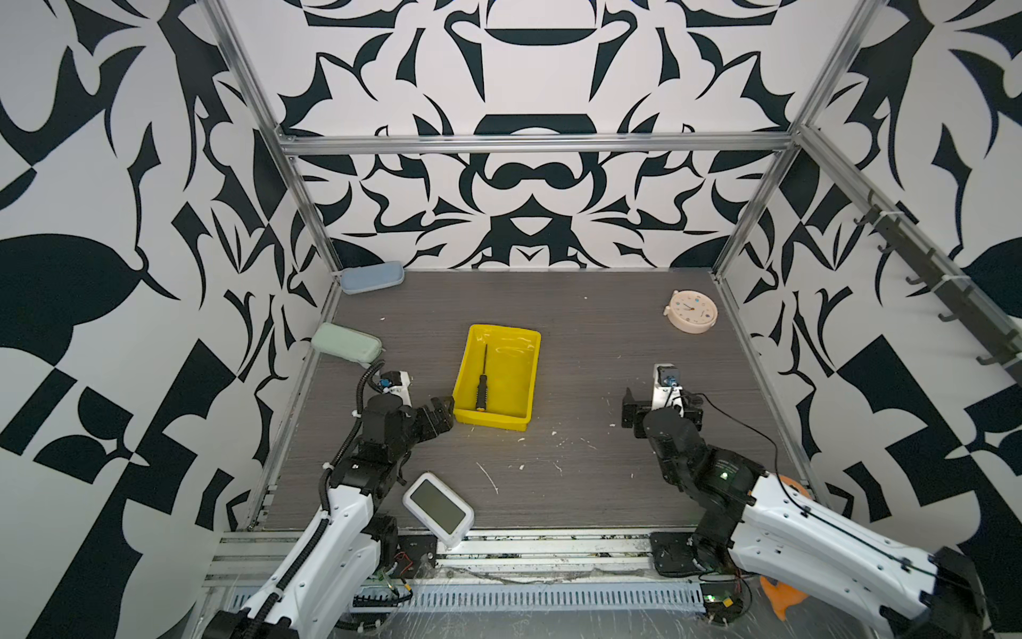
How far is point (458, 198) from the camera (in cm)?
108.9
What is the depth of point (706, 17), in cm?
77.1
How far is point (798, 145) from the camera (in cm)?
91.5
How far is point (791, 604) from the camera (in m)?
0.690
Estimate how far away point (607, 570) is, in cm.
74.5
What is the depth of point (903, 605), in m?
0.435
